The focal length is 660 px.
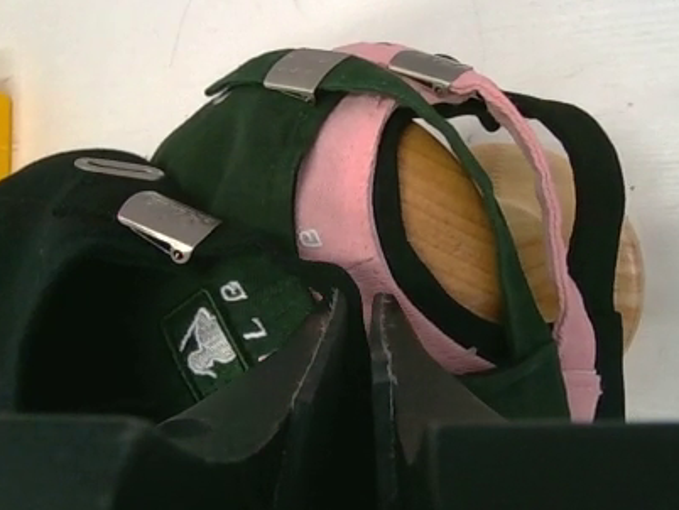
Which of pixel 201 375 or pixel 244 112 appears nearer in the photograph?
pixel 201 375

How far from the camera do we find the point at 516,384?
15.8cm

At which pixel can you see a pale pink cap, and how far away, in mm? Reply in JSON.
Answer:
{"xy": [353, 201], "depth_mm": 162}

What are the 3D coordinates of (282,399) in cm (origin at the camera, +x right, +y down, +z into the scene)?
(-0.7, 1.9, 9.0)

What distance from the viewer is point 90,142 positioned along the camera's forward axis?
0.563 metres

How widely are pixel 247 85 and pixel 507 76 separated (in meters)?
0.231

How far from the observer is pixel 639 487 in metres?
0.031

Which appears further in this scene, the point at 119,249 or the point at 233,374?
the point at 119,249

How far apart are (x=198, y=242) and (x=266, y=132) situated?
38 millimetres

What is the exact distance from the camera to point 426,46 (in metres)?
0.404

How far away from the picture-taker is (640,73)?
1.118 feet

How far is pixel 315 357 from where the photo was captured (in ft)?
0.365

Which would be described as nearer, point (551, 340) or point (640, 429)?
point (640, 429)

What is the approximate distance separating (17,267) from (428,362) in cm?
11.7

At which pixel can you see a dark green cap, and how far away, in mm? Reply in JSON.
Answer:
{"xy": [252, 134], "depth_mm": 180}

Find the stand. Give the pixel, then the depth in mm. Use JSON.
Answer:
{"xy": [448, 223], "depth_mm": 167}

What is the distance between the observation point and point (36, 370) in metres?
0.159

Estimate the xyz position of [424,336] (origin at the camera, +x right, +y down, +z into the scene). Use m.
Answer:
(0.015, 0.014, 0.114)

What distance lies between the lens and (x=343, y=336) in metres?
0.129

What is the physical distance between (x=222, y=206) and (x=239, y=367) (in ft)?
0.266
